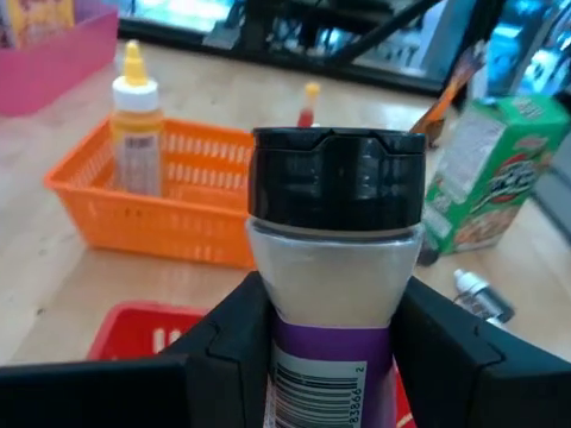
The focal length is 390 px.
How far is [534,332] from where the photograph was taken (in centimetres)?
26.9

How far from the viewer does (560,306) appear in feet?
0.970

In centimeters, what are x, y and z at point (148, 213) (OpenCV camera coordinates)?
(-8.1, 0.0, 22.9)

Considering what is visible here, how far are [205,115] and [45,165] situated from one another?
18.8 centimetres

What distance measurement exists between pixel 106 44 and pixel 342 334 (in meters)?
0.568

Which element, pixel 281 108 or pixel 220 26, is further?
pixel 220 26

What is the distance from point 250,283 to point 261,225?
0.066 feet

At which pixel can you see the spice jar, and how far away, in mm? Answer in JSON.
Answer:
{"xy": [334, 257], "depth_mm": 75}

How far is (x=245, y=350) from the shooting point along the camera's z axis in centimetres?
6.4

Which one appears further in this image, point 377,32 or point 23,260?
point 377,32

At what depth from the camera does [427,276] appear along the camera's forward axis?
297 mm

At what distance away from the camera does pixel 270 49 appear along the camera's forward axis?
0.665 meters

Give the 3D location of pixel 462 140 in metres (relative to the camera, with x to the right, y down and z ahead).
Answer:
(0.133, -0.055, 0.286)

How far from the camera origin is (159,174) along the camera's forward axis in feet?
0.944

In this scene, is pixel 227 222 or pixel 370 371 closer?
pixel 370 371

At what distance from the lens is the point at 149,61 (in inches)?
22.91

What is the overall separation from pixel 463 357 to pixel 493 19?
2.302 feet

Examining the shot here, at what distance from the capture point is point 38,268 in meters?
0.243
